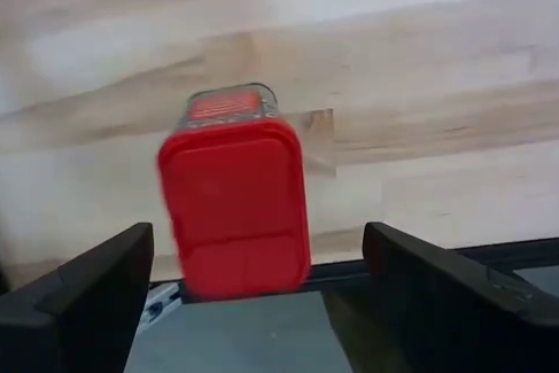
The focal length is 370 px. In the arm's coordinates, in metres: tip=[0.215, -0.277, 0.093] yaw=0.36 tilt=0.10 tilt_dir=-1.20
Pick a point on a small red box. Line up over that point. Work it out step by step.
Small red box: pixel (231, 173)
Going straight down, the gripper lands at: (255, 203)
Gap right in the image ~ -0.009 m
Gap up in the image ~ 0.011 m
Image right, in the arm's axes = (cos(yaw), sin(yaw)) = (cos(0.36), sin(0.36)) = (0.936, 0.352)
Image up, in the arm's axes = (-sin(yaw), cos(yaw)) = (-0.352, 0.936)
Move = gap right * image right + gap up * image up = -0.009 * (0.936, 0.352) + 0.011 * (-0.352, 0.936) = (-0.012, 0.007) m
Target = tip + move = (0.215, -0.277) + (-0.012, 0.007) = (0.203, -0.270) m
Distance to move = sqrt((-0.012)**2 + 0.007**2) = 0.014 m
Already lined up (within 0.02 m)? 0.014 < 0.02, so yes
